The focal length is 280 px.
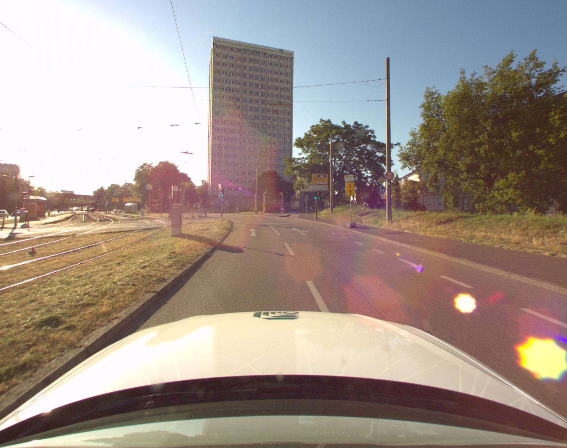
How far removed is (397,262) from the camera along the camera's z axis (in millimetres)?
7849

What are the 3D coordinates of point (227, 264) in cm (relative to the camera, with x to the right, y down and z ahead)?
(-153, 106, 758)

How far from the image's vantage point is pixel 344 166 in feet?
177

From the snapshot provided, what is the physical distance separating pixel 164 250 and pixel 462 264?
8659 mm

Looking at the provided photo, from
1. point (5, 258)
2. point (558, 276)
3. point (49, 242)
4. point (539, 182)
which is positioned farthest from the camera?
point (539, 182)

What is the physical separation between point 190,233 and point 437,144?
22794mm

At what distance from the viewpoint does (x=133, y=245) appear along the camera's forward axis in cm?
1083

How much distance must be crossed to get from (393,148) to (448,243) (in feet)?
150

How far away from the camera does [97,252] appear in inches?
368

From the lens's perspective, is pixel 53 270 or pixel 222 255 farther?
pixel 222 255

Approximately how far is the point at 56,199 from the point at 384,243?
54.6m

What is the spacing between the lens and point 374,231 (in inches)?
608

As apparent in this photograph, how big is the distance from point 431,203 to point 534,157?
42009 mm

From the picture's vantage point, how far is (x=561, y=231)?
30.3ft

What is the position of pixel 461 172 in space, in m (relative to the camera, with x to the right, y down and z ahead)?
(12.69, -3.68, 20.48)

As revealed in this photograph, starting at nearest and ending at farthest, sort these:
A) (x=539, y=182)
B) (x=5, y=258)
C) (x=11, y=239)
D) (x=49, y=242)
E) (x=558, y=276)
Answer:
(x=558, y=276) < (x=5, y=258) < (x=49, y=242) < (x=11, y=239) < (x=539, y=182)

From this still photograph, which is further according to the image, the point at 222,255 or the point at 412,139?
the point at 412,139

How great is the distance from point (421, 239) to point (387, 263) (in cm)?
540

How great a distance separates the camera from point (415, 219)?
1723cm

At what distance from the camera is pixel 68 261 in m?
7.80

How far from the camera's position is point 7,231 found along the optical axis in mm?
16835

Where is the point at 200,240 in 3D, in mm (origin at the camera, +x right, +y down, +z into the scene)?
(-3437, 669, 11492)

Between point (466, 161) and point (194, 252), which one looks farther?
point (466, 161)
